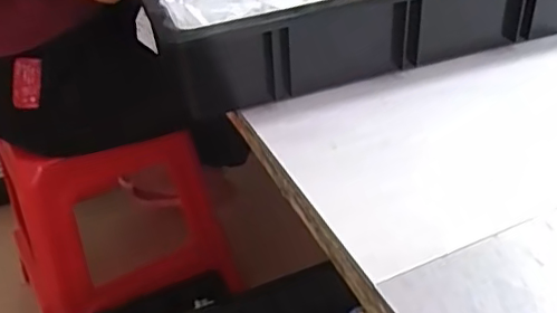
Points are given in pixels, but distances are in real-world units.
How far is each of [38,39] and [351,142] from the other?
603 millimetres

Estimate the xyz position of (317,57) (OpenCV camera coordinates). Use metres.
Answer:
(0.035, -0.088, 0.560)

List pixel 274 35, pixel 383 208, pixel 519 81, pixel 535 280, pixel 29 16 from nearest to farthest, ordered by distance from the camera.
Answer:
pixel 535 280, pixel 383 208, pixel 274 35, pixel 519 81, pixel 29 16

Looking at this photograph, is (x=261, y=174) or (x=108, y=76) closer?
(x=108, y=76)

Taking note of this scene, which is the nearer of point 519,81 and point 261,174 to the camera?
point 519,81

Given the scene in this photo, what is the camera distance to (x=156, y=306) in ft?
3.536

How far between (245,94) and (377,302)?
0.234m

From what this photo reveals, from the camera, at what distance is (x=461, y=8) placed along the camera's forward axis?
1.876 feet

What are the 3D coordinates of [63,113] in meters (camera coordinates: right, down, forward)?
(-0.365, -0.073, 1.070)

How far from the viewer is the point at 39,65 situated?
0.952 m

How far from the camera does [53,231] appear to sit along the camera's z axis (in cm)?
118.7

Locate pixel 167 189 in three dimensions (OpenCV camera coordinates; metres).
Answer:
(-0.237, 0.070, 1.362)

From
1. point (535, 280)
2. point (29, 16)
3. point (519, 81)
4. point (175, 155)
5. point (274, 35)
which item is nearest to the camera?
point (535, 280)

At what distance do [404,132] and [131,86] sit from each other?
599 millimetres

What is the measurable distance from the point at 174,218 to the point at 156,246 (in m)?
0.082

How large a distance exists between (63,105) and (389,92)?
2.181 ft

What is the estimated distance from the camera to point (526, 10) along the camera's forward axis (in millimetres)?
598

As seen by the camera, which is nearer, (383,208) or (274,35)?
(383,208)

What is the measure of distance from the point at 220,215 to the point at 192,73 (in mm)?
903

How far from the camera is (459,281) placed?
40.1 centimetres

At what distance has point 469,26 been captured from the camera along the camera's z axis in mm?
596

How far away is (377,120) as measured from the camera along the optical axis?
54.2cm

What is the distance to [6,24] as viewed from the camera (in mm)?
930
